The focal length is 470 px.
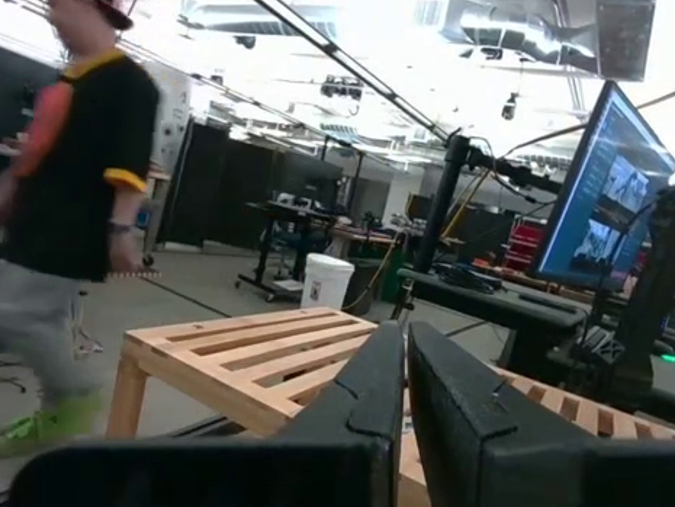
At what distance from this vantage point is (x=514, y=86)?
4.83m

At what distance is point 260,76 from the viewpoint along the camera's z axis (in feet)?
17.83

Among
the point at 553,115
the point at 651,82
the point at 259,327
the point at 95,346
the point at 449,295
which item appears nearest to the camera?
the point at 259,327

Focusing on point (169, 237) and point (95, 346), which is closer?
point (95, 346)

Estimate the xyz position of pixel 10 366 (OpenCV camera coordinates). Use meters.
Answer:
(-1.568, 0.546, 2.320)

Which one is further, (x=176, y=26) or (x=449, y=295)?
(x=176, y=26)

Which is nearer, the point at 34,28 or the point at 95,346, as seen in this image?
the point at 95,346

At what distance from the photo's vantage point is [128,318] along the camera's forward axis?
3359 mm

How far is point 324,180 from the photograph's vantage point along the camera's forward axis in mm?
5236

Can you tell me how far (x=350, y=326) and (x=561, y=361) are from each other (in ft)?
2.69

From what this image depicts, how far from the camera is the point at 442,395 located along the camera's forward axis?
0.238ft

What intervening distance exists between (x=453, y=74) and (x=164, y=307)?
3762mm

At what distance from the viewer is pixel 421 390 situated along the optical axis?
86 mm

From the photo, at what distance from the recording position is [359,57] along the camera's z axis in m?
5.17

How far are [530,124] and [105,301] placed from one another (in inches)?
170.08

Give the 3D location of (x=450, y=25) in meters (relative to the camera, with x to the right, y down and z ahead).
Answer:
(1.018, -2.043, 4.168)

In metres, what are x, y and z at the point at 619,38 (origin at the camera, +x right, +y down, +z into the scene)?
(2.197, -1.677, 3.538)

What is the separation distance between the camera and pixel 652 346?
2.069ft

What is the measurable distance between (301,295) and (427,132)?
2.31 meters

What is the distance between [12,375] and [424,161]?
427.7cm

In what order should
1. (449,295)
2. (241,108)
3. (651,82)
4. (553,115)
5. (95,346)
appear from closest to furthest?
(449,295), (95,346), (651,82), (553,115), (241,108)

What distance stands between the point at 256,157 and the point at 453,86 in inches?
95.84

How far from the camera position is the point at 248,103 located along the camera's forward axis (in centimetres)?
544.5
